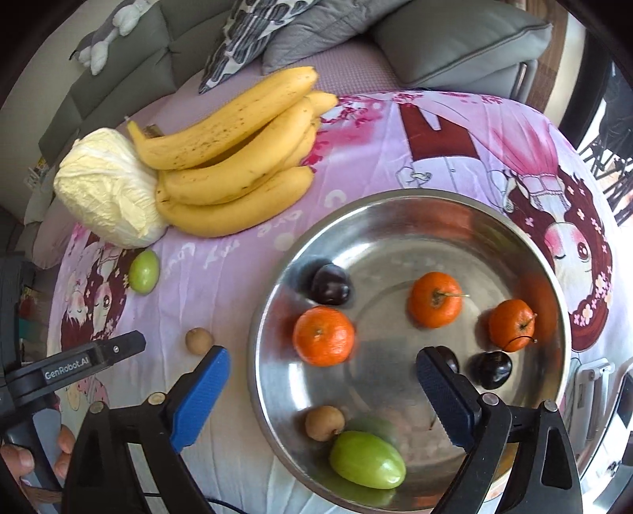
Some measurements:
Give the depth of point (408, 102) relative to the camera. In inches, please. It's about 9.5 inches away.
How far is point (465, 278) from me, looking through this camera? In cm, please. It's 16.4 centimetres away.
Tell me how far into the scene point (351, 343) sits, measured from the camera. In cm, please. Its depth is about 15.2 centimetres.
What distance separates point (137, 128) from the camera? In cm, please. Maybe 15.1 centimetres.
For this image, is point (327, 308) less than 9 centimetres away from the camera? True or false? false
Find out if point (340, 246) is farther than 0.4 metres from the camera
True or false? false
